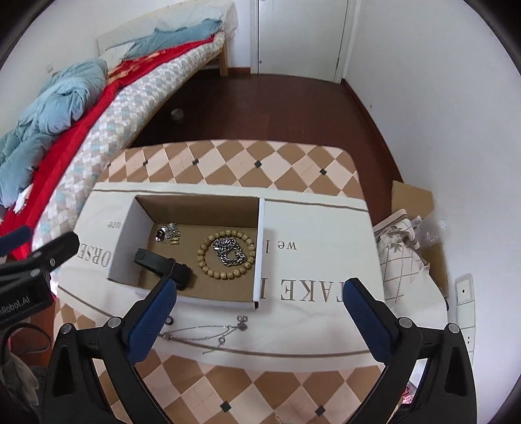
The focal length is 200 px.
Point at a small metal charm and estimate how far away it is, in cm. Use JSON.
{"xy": [225, 245], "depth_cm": 27.7}
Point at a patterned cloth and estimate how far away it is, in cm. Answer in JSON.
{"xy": [122, 121], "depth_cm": 48.5}
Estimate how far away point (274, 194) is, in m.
0.325
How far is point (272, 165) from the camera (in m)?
0.357
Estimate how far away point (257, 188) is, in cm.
33.2
